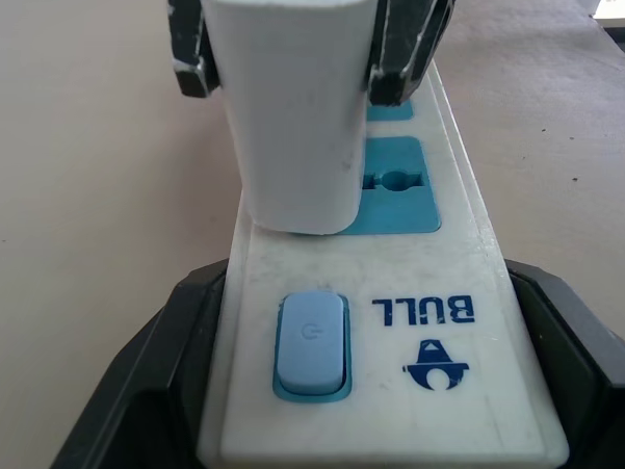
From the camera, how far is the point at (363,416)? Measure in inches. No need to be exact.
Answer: 3 inches.
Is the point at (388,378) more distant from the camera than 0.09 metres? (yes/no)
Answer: No.
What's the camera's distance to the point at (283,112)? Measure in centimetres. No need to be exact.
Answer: 6 centimetres.
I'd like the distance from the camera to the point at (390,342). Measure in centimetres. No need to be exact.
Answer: 7 centimetres.
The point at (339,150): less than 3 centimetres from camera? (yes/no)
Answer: No.
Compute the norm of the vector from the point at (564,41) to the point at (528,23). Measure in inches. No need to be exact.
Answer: 1 inch.
